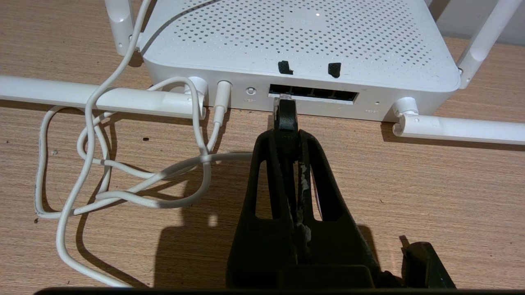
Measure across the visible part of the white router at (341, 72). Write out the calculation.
Physical size ≈ 21.7 cm
Edge pixels: (149, 72), (475, 72)
Size in pixels = 475 - 149 = 326 px
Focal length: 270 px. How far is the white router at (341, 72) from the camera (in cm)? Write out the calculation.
Depth = focal length · physical size / size in pixels = 270 · 21.7 / 326 = 18.0 cm
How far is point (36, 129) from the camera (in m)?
0.160
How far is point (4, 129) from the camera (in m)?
0.158
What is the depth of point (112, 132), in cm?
16.4
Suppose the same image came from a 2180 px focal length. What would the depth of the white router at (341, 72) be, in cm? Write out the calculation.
Depth = focal length · physical size / size in pixels = 2180 · 21.7 / 326 = 145.1 cm
